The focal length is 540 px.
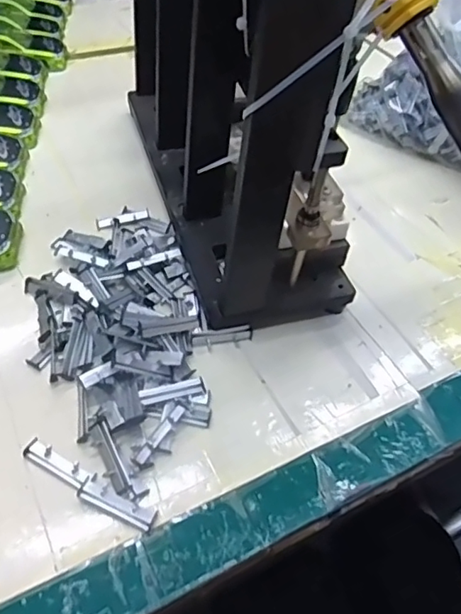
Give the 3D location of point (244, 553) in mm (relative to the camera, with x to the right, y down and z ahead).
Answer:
(7, 126, 296)

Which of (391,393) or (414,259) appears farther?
(414,259)

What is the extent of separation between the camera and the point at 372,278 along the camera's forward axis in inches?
16.79

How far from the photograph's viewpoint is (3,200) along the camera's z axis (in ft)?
1.381

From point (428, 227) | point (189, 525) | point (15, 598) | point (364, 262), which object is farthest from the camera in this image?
point (428, 227)

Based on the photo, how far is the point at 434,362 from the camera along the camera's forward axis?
0.384 meters

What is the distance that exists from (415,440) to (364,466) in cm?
3.9

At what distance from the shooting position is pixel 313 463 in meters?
0.330

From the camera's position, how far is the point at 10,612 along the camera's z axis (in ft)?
0.876

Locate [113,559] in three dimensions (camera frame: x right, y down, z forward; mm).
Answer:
(-60, 126, 287)

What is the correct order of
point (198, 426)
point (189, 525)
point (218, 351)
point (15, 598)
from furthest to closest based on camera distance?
point (218, 351)
point (198, 426)
point (189, 525)
point (15, 598)

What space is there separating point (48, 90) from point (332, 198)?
37.3 cm

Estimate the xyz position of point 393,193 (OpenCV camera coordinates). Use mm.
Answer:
(150, -105, 496)

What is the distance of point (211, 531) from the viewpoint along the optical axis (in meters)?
0.300

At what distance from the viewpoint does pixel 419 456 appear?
340 mm

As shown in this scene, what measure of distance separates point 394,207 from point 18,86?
0.387 metres

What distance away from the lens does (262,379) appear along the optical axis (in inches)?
14.23

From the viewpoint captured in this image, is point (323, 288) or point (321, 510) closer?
point (321, 510)

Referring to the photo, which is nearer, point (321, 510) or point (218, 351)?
point (321, 510)

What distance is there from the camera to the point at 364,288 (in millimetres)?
422

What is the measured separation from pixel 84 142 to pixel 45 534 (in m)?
0.365

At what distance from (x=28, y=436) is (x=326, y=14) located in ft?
0.890

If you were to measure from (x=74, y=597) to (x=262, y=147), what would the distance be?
0.236 metres
